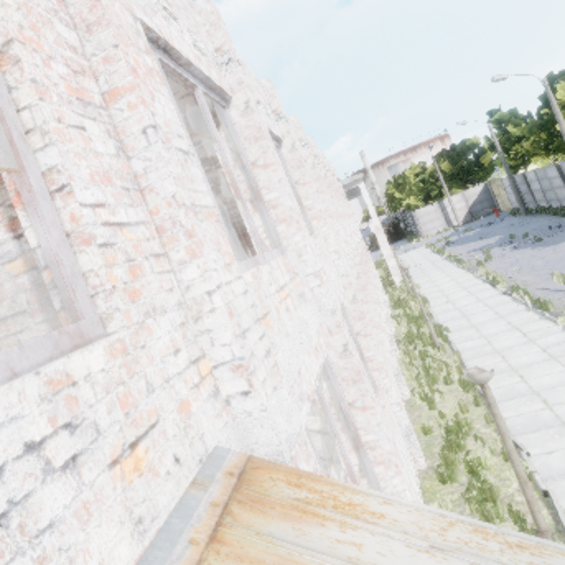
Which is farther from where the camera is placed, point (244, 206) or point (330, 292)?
point (330, 292)

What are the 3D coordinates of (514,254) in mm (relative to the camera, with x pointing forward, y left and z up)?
(34284, -13313, 1687)

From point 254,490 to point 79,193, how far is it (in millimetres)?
1448

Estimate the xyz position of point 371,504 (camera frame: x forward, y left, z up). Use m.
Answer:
(2.31, -0.35, -0.93)

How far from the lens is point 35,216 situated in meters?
2.01

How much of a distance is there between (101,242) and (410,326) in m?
22.3

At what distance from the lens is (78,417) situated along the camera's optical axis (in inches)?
62.8

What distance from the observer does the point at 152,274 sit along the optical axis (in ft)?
8.32

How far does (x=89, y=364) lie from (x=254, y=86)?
9.24m

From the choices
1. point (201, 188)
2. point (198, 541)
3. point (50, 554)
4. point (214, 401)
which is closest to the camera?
point (50, 554)

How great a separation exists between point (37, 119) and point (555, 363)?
51.7ft

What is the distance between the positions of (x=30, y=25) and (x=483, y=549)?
2892 mm

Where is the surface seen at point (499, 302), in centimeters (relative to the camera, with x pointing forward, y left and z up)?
(2401, -875, -81)

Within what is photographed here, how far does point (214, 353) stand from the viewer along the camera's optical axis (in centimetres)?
282

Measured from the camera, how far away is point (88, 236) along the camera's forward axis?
210cm

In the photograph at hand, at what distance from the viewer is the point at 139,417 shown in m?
1.95

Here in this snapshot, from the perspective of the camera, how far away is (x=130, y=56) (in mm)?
2810

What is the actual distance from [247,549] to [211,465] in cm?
55

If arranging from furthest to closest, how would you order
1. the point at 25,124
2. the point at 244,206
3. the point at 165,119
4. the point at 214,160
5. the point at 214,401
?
the point at 214,160
the point at 244,206
the point at 165,119
the point at 214,401
the point at 25,124

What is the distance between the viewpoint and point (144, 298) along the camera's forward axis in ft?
7.71

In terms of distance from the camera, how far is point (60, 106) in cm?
223

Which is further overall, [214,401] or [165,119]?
[165,119]
